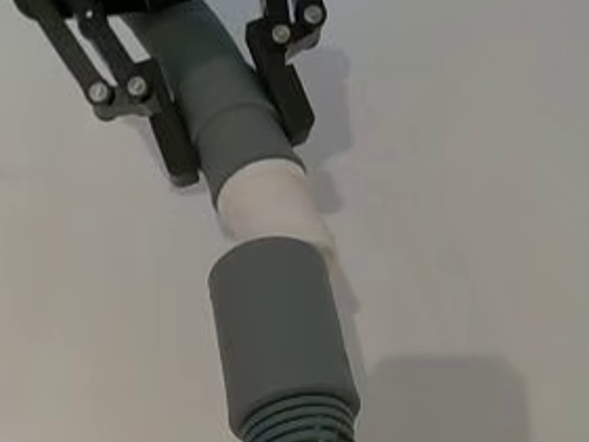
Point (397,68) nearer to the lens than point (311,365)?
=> No.
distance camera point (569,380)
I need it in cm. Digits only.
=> 24.7
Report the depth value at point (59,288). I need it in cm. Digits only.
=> 26.5
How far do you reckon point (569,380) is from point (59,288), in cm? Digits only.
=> 16.2
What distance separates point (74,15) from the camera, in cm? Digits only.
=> 21.9
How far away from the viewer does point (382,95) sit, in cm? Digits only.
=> 34.3
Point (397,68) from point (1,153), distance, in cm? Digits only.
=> 16.4
